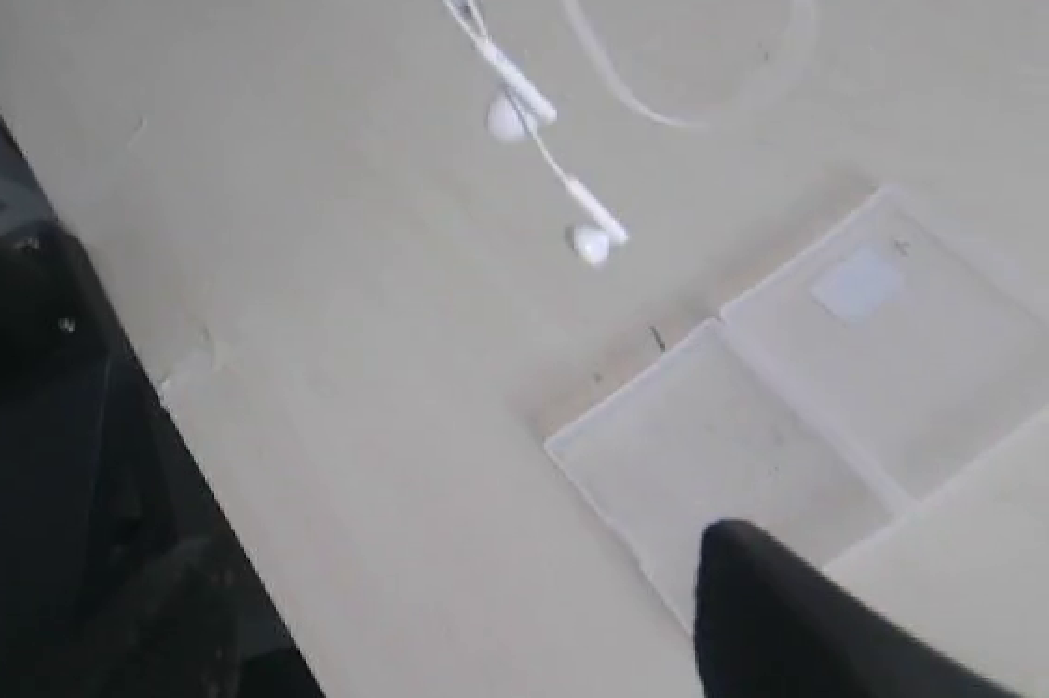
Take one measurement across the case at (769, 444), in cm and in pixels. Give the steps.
Actual size ≈ 18.9 cm
Edge pixels: (631, 548), (1002, 270)
Size in the image = √((1002 - 631)² + (548 - 270)²) = 464 px
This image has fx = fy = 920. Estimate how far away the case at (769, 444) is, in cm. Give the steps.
Distance from the camera = focal length × actual size / size in the image = 920 × 18.9 / 464 = 37.5 cm
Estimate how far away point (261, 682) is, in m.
0.44
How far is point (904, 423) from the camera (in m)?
0.37
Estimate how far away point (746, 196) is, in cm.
42.7
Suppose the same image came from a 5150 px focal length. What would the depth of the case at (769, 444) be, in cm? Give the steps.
Distance from the camera = focal length × actual size / size in the image = 5150 × 18.9 / 464 = 209.8 cm
